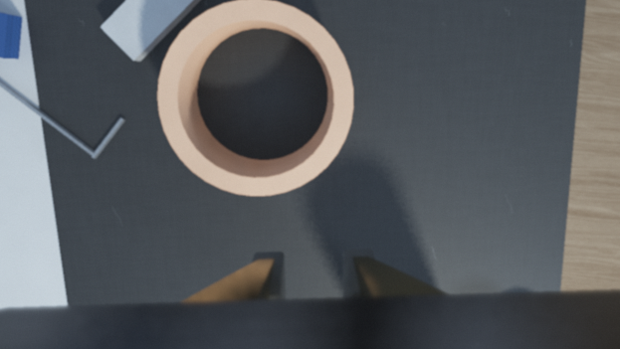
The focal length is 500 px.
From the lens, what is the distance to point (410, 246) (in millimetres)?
310

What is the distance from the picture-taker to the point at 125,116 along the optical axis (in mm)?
288

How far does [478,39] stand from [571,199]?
95.9 cm

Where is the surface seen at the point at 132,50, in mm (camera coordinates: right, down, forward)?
(-96, -67, 268)

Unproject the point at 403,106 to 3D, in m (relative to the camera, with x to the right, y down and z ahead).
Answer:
(0.055, -0.040, 0.291)

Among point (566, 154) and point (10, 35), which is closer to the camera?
point (10, 35)

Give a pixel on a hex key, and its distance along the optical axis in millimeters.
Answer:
(58,125), 286 millimeters

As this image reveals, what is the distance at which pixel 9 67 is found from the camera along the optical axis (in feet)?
0.922

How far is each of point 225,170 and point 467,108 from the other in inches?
5.78

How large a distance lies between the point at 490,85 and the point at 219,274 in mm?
200

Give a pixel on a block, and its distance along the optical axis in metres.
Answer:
(146, 21), 0.265 metres

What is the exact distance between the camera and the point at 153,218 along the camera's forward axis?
30.2cm

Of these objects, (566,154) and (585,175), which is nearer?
(566,154)

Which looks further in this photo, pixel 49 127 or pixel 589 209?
pixel 589 209

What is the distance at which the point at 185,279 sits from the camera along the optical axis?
311 mm

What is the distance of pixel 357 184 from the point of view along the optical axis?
301mm

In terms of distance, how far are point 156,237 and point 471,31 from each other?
22.2 centimetres

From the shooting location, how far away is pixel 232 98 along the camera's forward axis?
0.288m

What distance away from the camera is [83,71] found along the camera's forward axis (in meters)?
0.282
